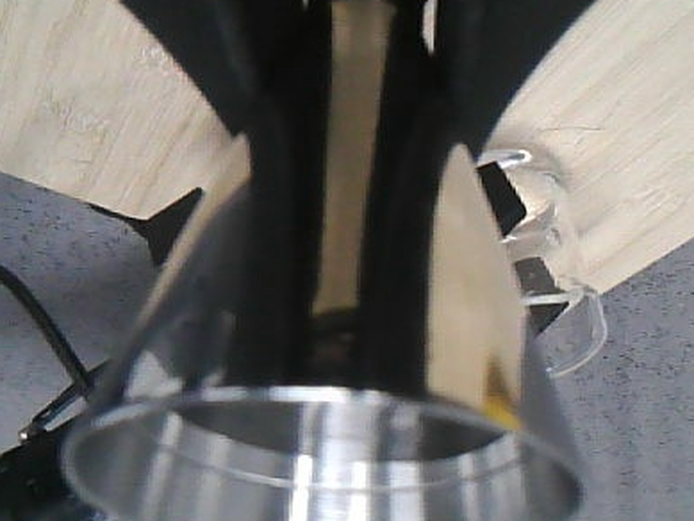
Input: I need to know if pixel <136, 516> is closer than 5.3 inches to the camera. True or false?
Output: True
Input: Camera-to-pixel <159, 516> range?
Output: 3.6 inches
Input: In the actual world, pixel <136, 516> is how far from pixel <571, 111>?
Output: 8.6 inches
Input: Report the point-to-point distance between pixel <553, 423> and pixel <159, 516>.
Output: 1.8 inches
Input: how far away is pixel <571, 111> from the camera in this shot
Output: 10.8 inches
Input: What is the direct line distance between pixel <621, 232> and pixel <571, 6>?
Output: 10.3 inches
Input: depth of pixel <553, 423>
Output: 2.8 inches
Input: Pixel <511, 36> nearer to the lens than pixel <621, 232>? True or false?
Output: True
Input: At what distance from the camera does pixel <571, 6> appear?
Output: 2.9 inches
